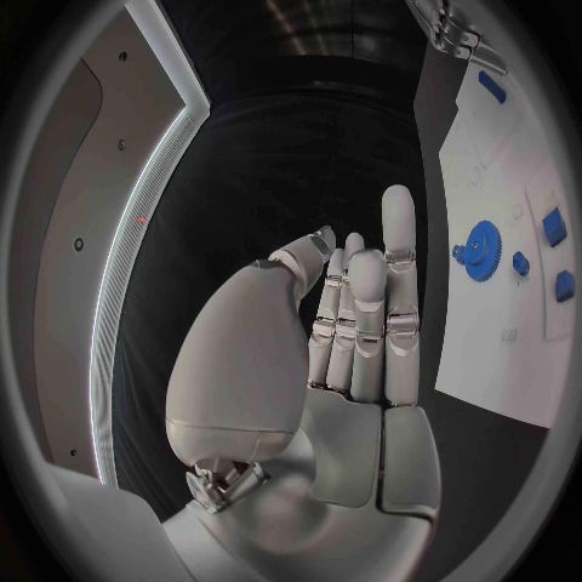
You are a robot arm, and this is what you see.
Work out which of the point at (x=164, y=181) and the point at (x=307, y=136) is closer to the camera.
point at (x=307, y=136)

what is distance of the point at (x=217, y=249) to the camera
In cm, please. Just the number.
64.8

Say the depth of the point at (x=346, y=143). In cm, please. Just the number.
54.6

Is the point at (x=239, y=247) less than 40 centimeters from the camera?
No.

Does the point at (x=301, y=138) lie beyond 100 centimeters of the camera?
No.

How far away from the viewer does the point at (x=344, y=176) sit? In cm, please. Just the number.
52.3

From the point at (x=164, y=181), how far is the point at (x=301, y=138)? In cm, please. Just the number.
121.1

